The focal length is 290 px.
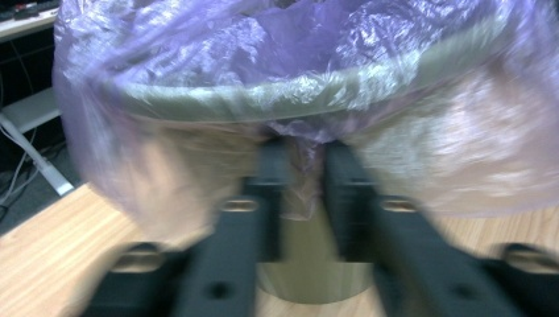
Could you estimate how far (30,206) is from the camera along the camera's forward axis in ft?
4.570

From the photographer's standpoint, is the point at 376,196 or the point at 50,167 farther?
the point at 50,167

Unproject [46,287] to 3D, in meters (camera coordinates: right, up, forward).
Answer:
(-0.225, -0.126, 0.276)

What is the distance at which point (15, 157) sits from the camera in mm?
1598

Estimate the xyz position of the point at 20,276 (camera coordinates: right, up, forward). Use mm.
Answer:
(-264, -121, 291)

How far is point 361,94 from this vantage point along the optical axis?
0.089 metres

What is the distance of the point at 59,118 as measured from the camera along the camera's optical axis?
1.749 meters

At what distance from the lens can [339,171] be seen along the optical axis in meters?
0.086

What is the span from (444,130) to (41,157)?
1.976 meters

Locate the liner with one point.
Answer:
(299, 164)

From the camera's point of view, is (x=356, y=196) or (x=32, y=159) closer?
(x=356, y=196)

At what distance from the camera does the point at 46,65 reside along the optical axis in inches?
62.92

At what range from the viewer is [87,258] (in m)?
0.295

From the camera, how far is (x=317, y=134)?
96mm

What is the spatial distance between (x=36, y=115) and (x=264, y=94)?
192.7 cm

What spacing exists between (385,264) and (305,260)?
0.129 m

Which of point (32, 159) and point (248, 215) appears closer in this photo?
point (248, 215)

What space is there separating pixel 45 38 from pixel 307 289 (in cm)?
201.9
